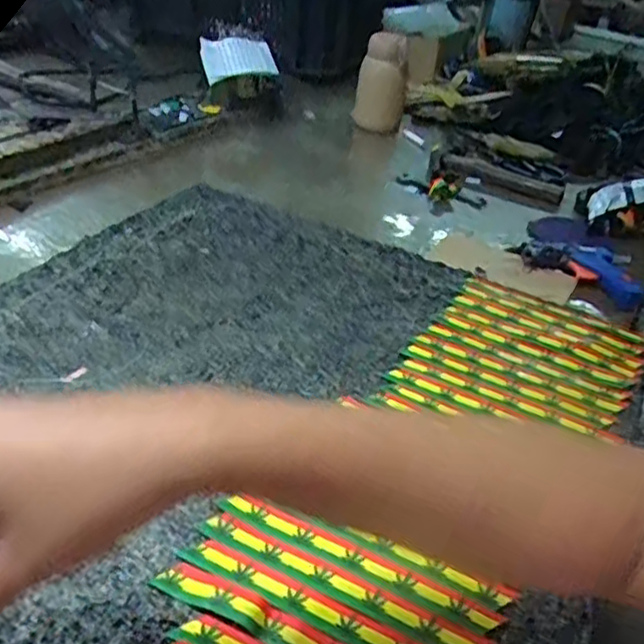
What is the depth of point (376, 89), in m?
1.02
